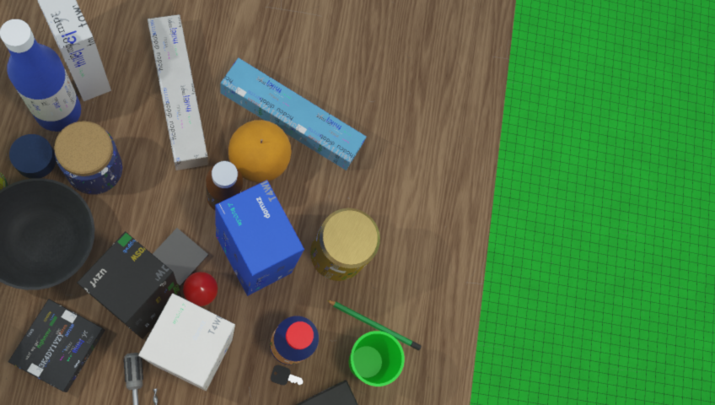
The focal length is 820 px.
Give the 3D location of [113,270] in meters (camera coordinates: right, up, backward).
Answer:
(-0.253, -0.070, -0.848)

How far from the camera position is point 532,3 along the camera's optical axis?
83.41 inches

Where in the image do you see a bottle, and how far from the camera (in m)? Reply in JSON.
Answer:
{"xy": [223, 183], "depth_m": 0.973}

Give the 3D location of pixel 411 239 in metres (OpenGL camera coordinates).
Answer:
(0.072, -0.050, -1.110)

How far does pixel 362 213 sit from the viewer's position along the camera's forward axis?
0.993m

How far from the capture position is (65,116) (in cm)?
103.3

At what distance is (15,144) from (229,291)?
0.325 meters

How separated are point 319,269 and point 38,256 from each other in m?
0.352

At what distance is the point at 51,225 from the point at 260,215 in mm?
304

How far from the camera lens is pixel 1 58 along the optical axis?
1.078 m

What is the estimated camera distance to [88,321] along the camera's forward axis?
99.2 centimetres

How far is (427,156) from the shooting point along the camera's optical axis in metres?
1.142

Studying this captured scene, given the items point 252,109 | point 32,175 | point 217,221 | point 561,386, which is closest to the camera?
point 217,221

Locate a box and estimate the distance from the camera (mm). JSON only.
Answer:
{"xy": [292, 113], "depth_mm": 1085}

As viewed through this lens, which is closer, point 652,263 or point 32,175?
point 32,175

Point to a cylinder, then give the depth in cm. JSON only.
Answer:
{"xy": [32, 156], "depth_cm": 102.7}

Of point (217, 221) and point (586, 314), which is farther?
point (586, 314)

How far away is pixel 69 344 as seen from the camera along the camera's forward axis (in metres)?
0.982

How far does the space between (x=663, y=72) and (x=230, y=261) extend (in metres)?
1.506

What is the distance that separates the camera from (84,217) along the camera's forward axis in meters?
1.019
